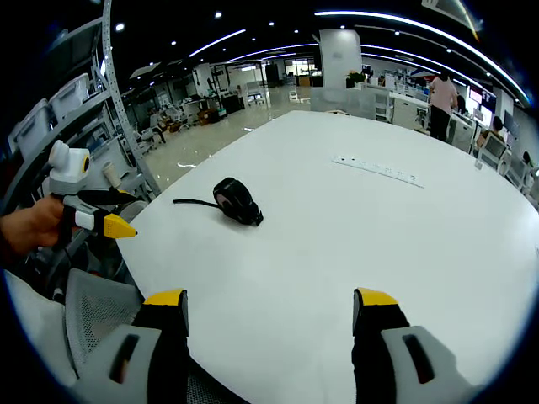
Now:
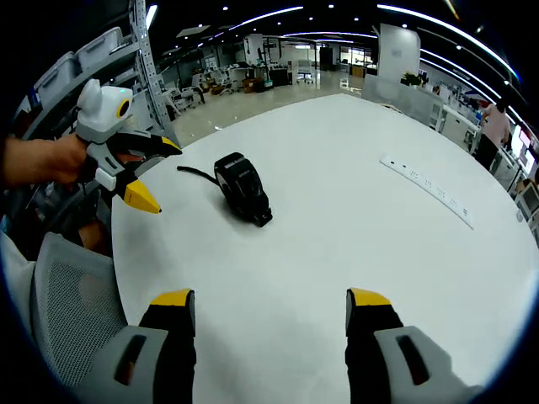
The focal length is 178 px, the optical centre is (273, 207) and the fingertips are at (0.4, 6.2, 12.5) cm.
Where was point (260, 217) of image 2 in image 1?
[255, 219]
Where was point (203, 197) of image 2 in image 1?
[207, 219]
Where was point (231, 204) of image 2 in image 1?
[232, 216]
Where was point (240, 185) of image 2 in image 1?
[238, 199]
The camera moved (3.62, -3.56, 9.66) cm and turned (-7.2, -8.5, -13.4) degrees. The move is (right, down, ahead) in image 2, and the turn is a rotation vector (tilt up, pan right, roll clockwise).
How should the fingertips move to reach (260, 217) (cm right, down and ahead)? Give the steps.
Match in image 1: (255, 219)
Lens distortion: small
With the camera's turn undone = (255, 219) rotated by (7.2, 8.5, 13.4) degrees = (282, 195)
Parallax in x = 282 - 260 = 22 px
Pixels from centre = 282 - 273 = 9 px
Depth = (focal length * move right - pixels from centre * move ahead) / parallax = (178 * 3.62 - 9 * 9.66) / 22 = (644.36 - 86.94) / 22 = 557.42 / 22 = 25.3 cm
Right of the camera = (x - centre x) * depth / focal length = (260 - 273) * 25.3 / 178 = -1.8 cm
Down from the camera = (y - centre y) * depth / focal length = (217 - 207) * 25.3 / 178 = 1.4 cm
Offset = (right, down, depth) - fingertips = (-1.8, 1.4, 25.3) - (0.4, 6.2, 12.5) = (-2.2, -4.8, 12.8) cm
Between the fingers? no
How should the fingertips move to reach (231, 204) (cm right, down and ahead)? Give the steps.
Match in image 1: (232, 216)
Lens distortion: small
With the camera's turn undone = (232, 216) rotated by (7.2, 8.5, 13.4) degrees = (260, 187)
Parallax in x = 260 - 231 = 29 px
Pixels from centre = 260 - 273 = -13 px
Depth = (focal length * move right - pixels from centre * move ahead) / parallax = (178 * 3.62 - (-13) * 9.66) / 29 = (644.36 - (-125.58)) / 29 = 769.94 / 29 = 26.5 cm
Right of the camera = (x - centre x) * depth / focal length = (231 - 273) * 26.5 / 178 = -6.3 cm
Down from the camera = (y - centre y) * depth / focal length = (204 - 207) * 26.5 / 178 = -0.4 cm
Offset = (right, down, depth) - fingertips = (-6.3, -0.4, 26.5) - (0.4, 6.2, 12.5) = (-6.7, -6.6, 14.0) cm
Between the fingers? no
